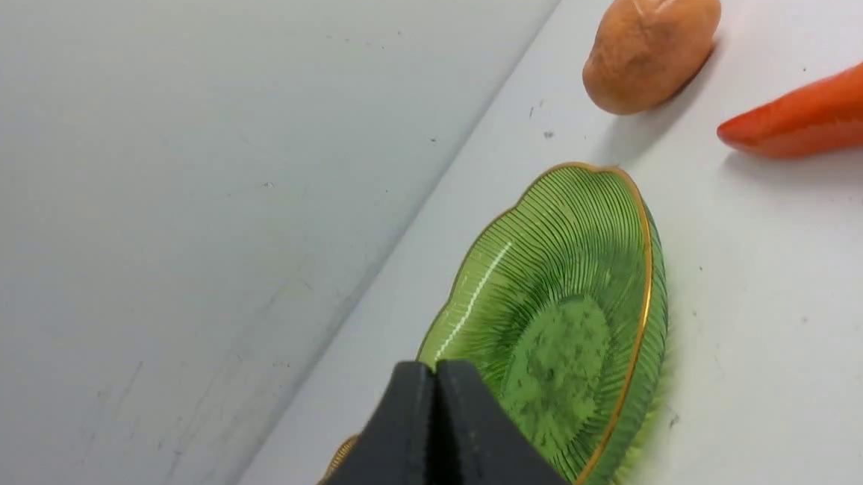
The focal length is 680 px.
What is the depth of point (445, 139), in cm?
80.0
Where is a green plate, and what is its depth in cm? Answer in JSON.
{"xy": [552, 318], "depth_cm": 43.7}
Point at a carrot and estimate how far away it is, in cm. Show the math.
Location: (817, 121)
Edges: (794, 90), (821, 152)
Apparent span = √((821 − 794)² + (152 − 90)²) = 68 px
Real span ≈ 2.9 cm
Distance = focal length × real span ÷ apparent span = 680 × 2.9 ÷ 68 = 29.0 cm
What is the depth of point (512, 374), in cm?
45.1
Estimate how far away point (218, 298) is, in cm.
88.4
